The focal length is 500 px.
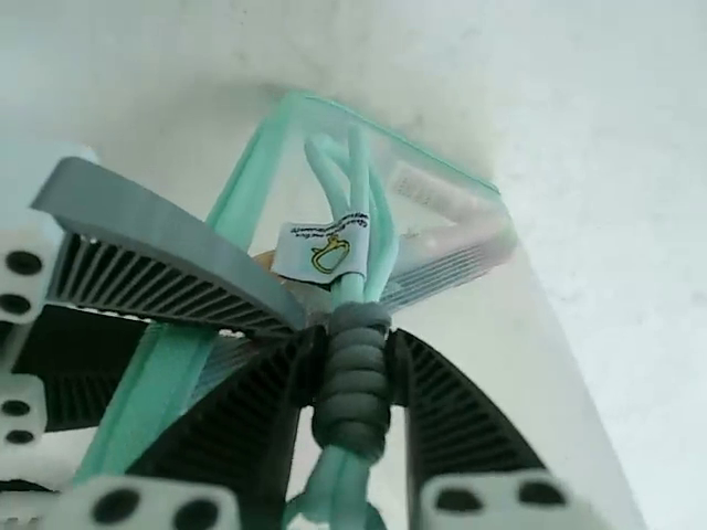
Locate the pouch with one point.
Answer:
(442, 221)

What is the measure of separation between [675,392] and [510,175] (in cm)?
19.1

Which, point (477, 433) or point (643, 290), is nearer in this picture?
point (477, 433)

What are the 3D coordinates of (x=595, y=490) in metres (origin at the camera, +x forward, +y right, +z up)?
(0.334, 0.154, -0.151)

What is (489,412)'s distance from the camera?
9.8 cm

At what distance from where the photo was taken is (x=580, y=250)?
11.90 inches

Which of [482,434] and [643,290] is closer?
[482,434]

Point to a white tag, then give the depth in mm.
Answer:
(319,247), 155 mm

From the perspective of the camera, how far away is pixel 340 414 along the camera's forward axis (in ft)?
0.37

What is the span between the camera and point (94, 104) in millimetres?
237

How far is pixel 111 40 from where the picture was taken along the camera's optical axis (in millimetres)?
234

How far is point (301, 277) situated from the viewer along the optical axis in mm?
152

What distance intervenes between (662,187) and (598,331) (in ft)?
0.32

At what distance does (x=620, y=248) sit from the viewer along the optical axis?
307 mm

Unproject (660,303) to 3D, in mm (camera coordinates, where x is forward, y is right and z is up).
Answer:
(319, 188, -24)

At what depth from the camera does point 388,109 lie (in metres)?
0.26

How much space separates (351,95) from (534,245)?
0.448ft

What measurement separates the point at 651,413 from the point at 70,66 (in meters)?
0.39
